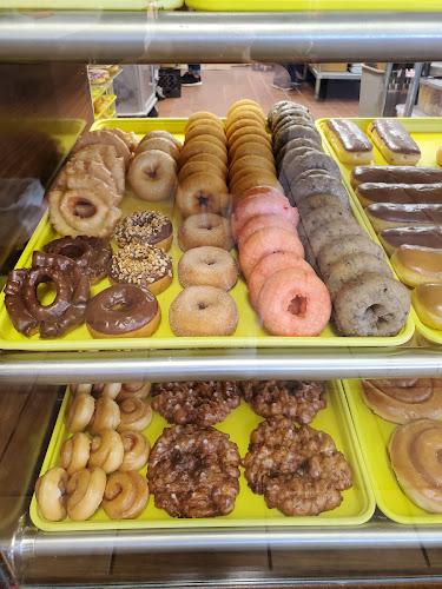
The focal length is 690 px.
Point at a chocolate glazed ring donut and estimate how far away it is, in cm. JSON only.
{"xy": [58, 308], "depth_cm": 75.8}
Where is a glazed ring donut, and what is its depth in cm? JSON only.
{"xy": [371, 306], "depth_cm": 75.9}
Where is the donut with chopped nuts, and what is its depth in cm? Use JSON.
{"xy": [142, 267], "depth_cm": 84.8}
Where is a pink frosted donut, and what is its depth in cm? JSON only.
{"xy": [294, 303], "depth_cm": 76.5}
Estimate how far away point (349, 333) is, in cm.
75.4
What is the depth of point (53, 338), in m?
0.749
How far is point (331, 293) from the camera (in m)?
0.789
